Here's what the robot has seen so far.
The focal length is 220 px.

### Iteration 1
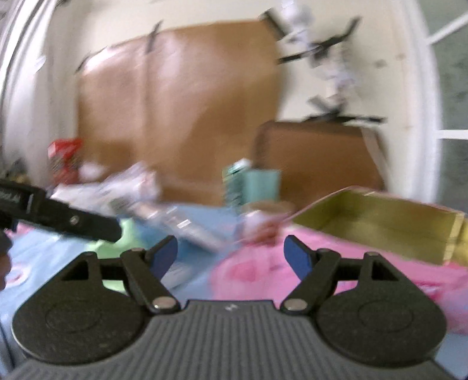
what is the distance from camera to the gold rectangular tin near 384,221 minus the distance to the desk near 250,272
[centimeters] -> 14.8 centimeters
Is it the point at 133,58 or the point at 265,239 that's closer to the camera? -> the point at 265,239

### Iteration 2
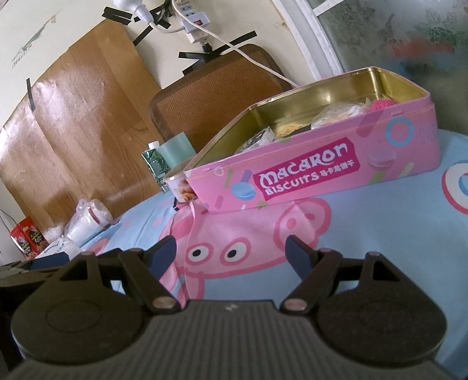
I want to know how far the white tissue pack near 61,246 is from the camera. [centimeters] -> 37.4 centimeters
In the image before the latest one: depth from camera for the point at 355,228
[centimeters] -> 39.9 centimeters
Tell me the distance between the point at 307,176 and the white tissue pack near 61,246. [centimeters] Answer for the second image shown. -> 50.9 centimeters
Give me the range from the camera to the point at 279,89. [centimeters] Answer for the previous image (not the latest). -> 52.8 centimeters
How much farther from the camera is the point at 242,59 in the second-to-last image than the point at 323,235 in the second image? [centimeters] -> 35.3 centimeters
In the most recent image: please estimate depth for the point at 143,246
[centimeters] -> 31.6 centimeters
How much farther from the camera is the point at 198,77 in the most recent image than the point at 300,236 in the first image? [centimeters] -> 28.5 centimeters
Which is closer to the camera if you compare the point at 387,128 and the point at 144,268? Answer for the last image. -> the point at 144,268
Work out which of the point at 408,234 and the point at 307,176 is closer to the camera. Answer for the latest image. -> the point at 408,234
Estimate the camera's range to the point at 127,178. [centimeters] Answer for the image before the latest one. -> 56.2 centimeters
